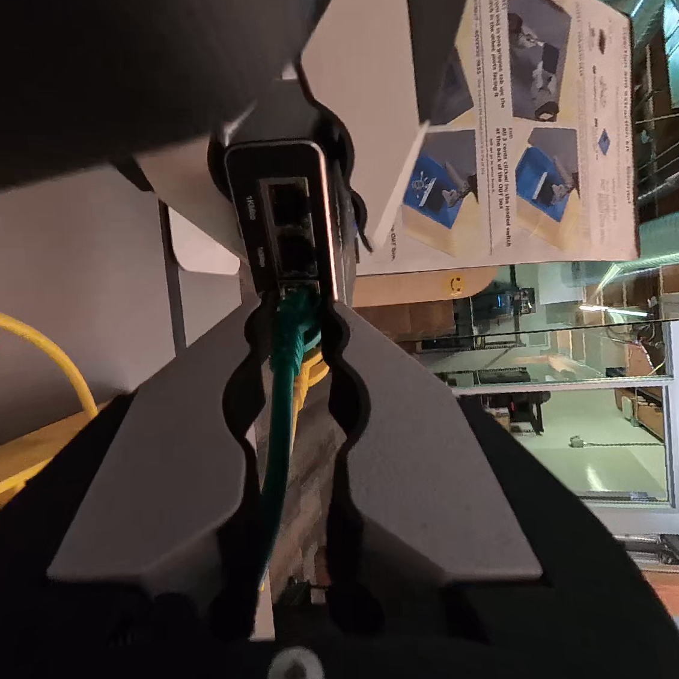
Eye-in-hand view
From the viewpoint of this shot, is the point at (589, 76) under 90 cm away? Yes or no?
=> Yes
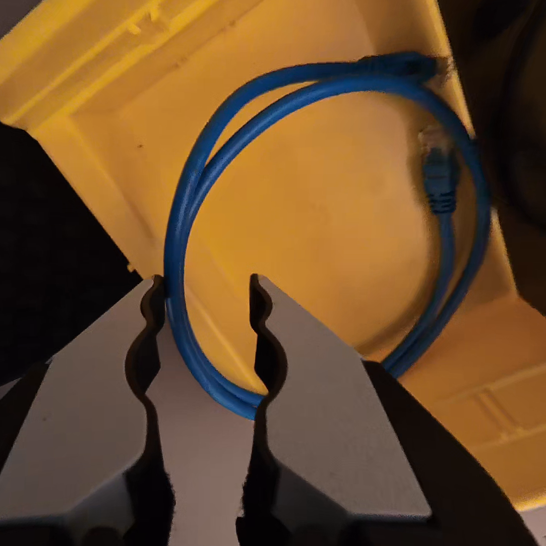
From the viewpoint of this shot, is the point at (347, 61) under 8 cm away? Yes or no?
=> No
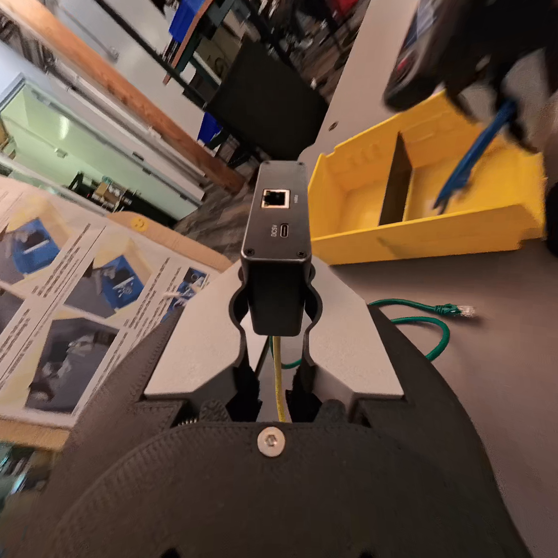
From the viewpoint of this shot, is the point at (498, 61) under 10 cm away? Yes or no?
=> No
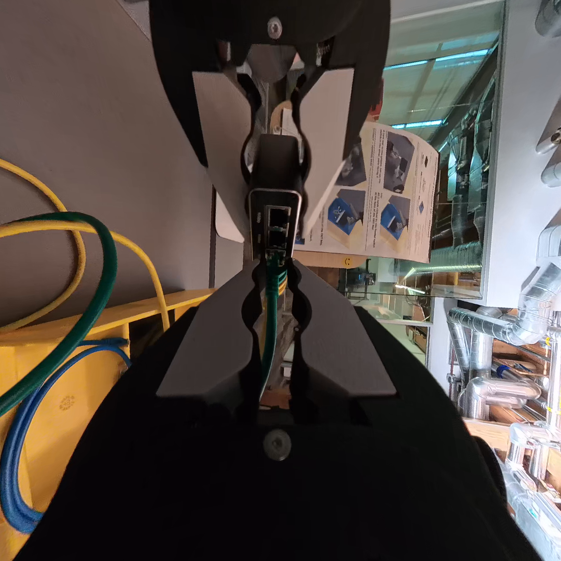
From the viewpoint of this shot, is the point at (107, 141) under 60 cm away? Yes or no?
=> Yes
